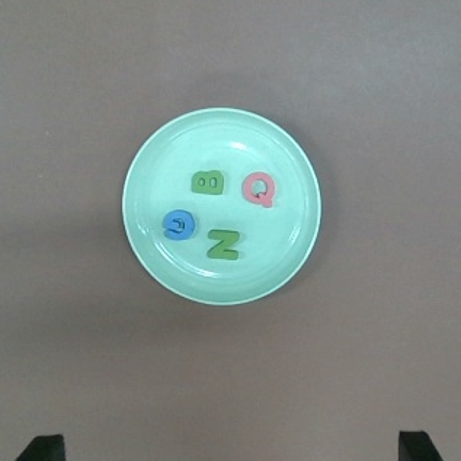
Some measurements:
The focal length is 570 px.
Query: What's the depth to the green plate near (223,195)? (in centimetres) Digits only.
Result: 58.1
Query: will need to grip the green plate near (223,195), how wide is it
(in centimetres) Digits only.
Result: 19.9
